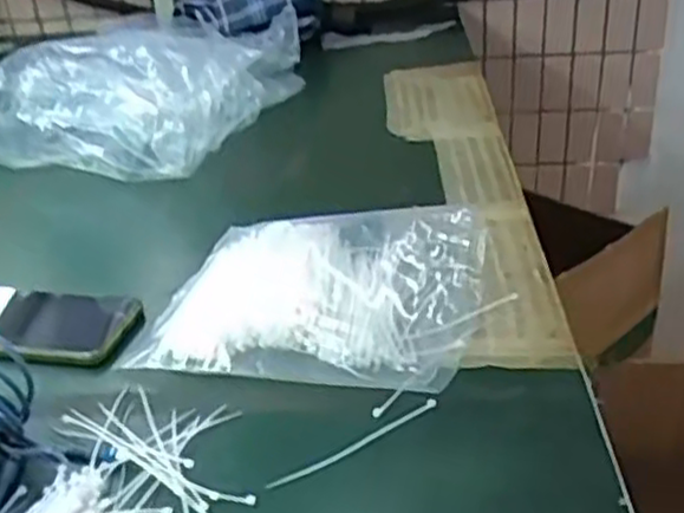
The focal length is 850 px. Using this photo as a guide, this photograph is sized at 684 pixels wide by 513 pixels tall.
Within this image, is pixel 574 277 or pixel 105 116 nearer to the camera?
pixel 105 116

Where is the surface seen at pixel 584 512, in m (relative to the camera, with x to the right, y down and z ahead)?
(0.128, 0.136, 0.451)

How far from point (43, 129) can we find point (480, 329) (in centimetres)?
54.1

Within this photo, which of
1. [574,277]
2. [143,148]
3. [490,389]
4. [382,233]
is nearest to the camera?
[490,389]

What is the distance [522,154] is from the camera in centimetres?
154.8

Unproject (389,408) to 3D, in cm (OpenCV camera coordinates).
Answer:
(2.9, 9.3, 52.0)

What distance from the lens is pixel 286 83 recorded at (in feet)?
3.454

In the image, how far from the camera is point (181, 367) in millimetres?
566

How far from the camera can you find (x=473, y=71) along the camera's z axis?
3.536ft

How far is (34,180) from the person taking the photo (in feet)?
2.908

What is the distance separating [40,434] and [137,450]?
78 millimetres

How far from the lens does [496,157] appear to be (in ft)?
2.776

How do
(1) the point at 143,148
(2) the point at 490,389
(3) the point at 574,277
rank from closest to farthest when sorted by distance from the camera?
1. (2) the point at 490,389
2. (1) the point at 143,148
3. (3) the point at 574,277

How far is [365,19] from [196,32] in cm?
26.6

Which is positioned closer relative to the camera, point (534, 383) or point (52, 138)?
point (534, 383)

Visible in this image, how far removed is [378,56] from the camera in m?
1.284

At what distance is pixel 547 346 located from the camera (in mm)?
570

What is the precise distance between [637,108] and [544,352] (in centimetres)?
98.9

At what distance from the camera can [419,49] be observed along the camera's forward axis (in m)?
1.262

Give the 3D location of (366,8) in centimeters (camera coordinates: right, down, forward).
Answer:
(3.9, -38.6, 132.5)

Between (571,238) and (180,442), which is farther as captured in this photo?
(571,238)

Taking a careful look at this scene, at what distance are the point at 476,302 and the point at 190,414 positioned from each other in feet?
0.732

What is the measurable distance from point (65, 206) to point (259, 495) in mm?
545
